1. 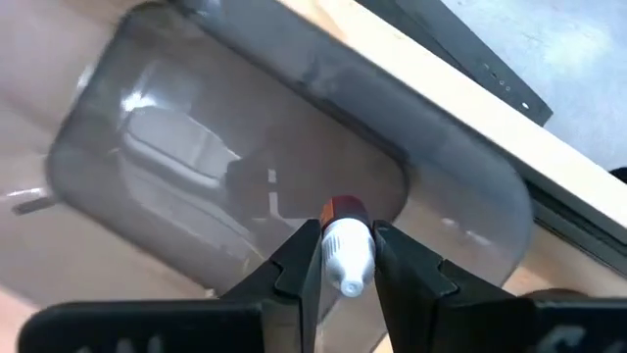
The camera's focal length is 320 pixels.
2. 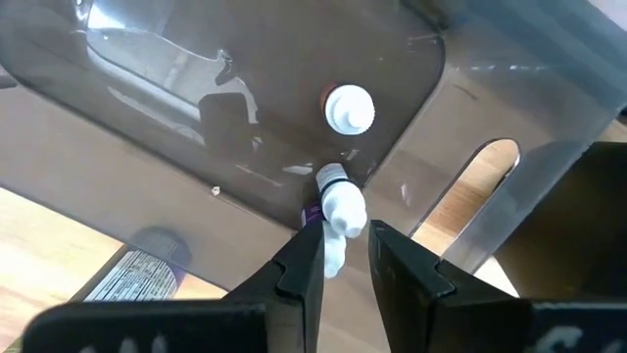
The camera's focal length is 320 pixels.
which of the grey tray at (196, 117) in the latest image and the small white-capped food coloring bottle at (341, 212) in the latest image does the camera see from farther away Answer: The farther one is the grey tray.
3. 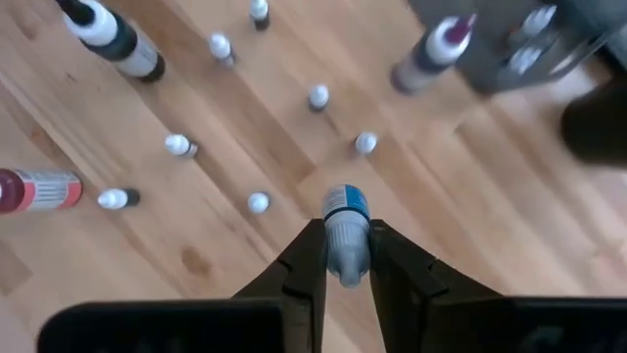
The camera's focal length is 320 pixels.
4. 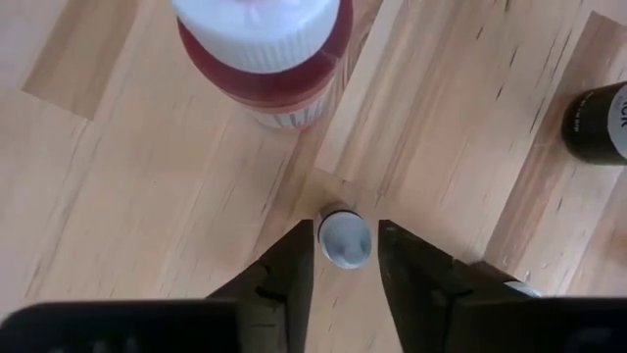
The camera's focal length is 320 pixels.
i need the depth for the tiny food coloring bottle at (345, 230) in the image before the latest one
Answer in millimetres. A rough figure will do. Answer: Roughly 102 mm from the viewpoint.
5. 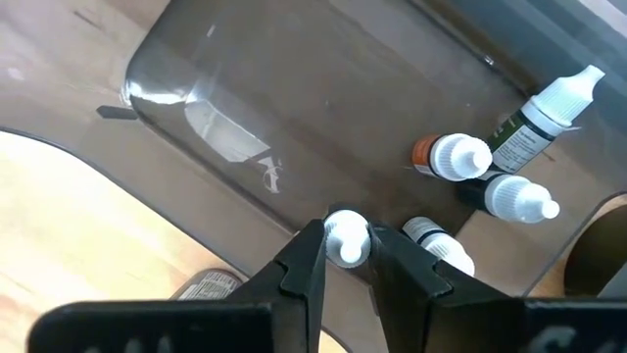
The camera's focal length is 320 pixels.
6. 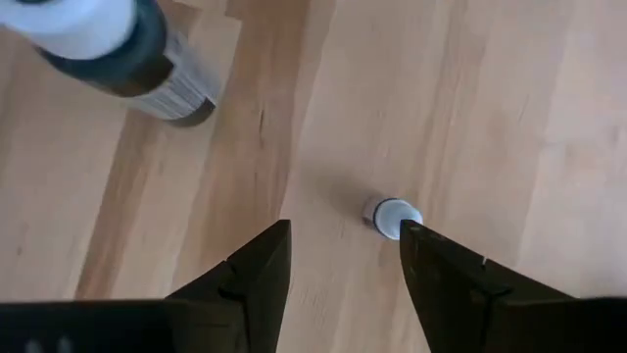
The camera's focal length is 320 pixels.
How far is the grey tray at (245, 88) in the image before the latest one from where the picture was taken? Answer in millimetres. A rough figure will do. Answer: Close to 149 mm.
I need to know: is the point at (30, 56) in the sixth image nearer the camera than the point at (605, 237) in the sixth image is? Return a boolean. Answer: True
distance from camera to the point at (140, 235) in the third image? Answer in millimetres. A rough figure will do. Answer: Looks like 305 mm.
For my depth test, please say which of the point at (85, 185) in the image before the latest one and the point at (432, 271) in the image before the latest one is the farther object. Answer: The point at (85, 185) in the image before the latest one is deeper.
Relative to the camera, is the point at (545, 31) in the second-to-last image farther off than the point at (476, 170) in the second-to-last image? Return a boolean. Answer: True
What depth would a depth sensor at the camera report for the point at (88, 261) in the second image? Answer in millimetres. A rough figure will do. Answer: It's 166 mm away.
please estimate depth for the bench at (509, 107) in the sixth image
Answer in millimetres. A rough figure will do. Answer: Approximately 177 mm.
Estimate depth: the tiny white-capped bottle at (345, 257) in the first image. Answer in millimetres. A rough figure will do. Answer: The tiny white-capped bottle at (345, 257) in the first image sits about 93 mm away.
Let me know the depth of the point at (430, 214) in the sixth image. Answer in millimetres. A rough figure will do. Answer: The point at (430, 214) in the sixth image sits about 172 mm away.
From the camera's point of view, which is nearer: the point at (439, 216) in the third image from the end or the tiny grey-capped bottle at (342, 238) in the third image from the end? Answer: The tiny grey-capped bottle at (342, 238) in the third image from the end.
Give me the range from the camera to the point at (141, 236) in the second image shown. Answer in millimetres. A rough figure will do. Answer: I'd say 163 mm.
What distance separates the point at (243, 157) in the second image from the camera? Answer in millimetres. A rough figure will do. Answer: The depth is 154 mm.
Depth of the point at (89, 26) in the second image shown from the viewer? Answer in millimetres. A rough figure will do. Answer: Roughly 131 mm from the viewpoint.
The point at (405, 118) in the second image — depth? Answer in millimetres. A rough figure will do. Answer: I'd say 154 mm.
